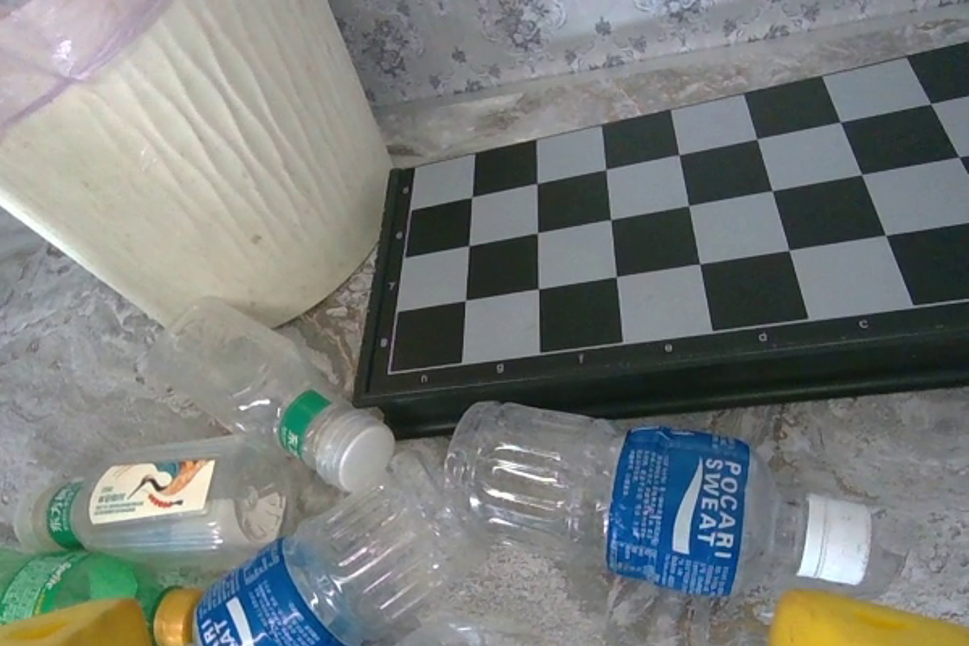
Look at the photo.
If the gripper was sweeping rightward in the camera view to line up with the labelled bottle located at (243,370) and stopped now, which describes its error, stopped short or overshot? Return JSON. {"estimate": "overshot"}
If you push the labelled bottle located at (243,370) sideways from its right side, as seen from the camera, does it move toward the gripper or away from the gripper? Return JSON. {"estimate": "away from the gripper"}
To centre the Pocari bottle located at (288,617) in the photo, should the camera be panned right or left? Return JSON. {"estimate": "left"}
